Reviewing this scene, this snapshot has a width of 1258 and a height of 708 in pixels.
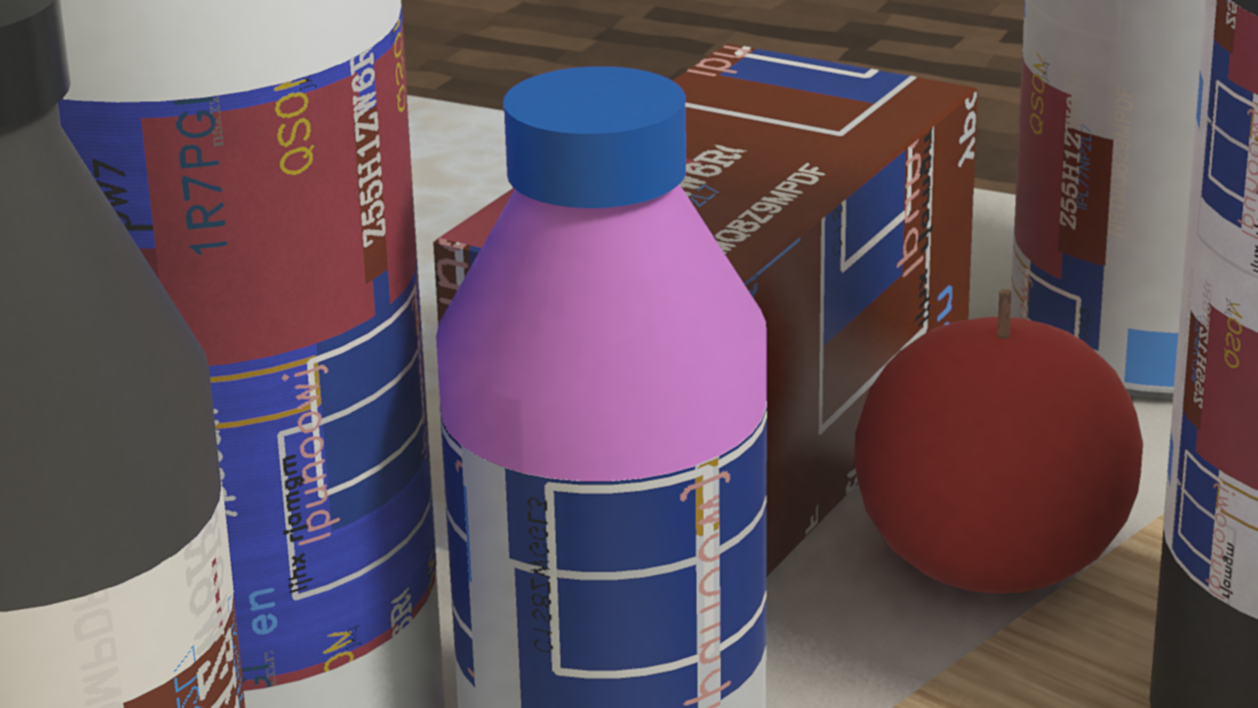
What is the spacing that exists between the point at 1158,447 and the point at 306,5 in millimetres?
274

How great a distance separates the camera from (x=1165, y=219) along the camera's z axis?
609 mm

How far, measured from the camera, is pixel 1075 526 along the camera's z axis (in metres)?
0.53

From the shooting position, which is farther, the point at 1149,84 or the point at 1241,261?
the point at 1149,84

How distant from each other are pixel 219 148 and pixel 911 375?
0.584 feet

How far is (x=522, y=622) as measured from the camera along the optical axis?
0.46m

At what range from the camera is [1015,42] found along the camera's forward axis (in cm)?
342.0

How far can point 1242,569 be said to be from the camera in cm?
47.3

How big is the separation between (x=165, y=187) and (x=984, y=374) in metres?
0.19

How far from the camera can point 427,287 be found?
69.8cm

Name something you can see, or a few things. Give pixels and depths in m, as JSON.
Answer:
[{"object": "bottle", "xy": [603, 421], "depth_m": 0.433}]

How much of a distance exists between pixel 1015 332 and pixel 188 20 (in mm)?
207

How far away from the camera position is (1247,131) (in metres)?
0.44

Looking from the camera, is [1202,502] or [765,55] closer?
[1202,502]

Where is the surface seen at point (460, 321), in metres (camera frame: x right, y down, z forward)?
(-0.028, -0.006, 0.447)

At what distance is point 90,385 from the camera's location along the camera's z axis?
0.35 metres

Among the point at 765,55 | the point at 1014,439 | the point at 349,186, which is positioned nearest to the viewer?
the point at 349,186

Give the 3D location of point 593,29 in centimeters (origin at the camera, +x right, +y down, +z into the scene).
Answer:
(-4.7, -42.6, 349.6)
